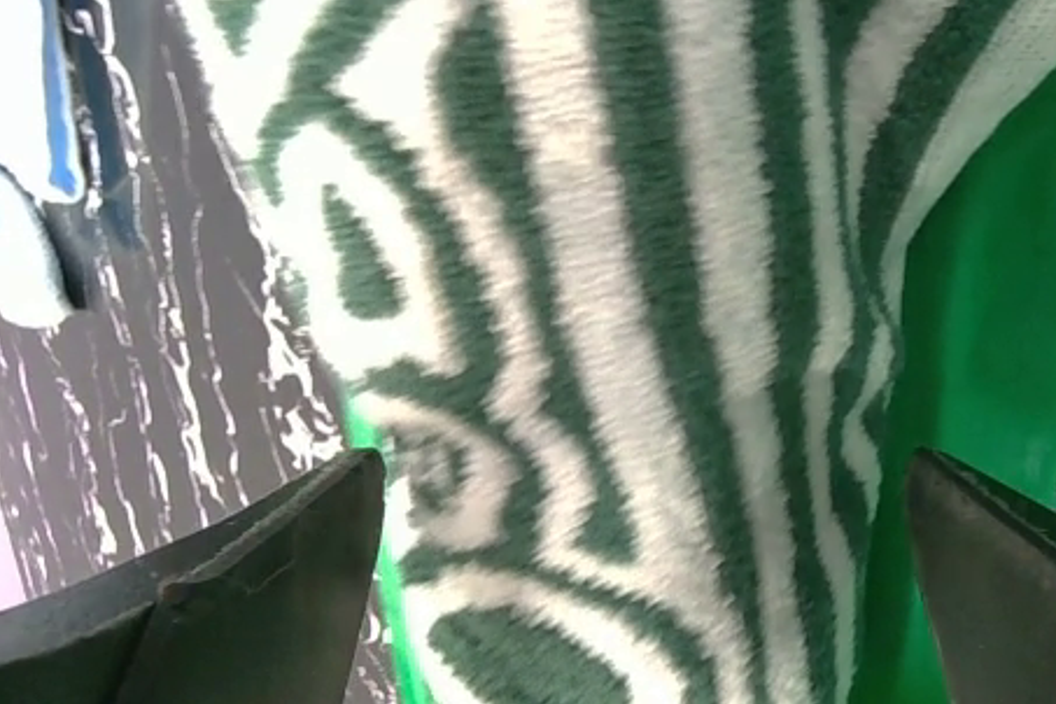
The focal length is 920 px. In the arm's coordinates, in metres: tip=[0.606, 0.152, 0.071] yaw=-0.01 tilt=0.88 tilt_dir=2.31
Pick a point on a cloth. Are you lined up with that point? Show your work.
Cloth: at (604, 78)
Where the gripper would land if lowered vertically: (641, 469)
Offset right in the image ≈ 0.023 m, ignoring height (the point only appears left of the landing spot because of the viewpoint)
Offset up in the image ≈ 0.060 m
Image right, in the arm's axes = (cos(yaw), sin(yaw)) = (cos(-0.01), sin(-0.01)) = (1.000, -0.010)
Image up, in the arm's axes = (-sin(yaw), cos(yaw)) = (0.010, 1.000)
Move = offset right * image right + offset up * image up = 0.023 * (1.000, -0.010) + 0.060 * (0.010, 1.000) = (0.024, 0.060) m
Goal = tip + move = (0.606, 0.152) + (0.024, 0.060) = (0.630, 0.212) m
Distance to move = sqrt(0.024^2 + 0.060^2) = 0.065 m
Lined up (within 0.02 m)? 0.065 >= 0.02, so no
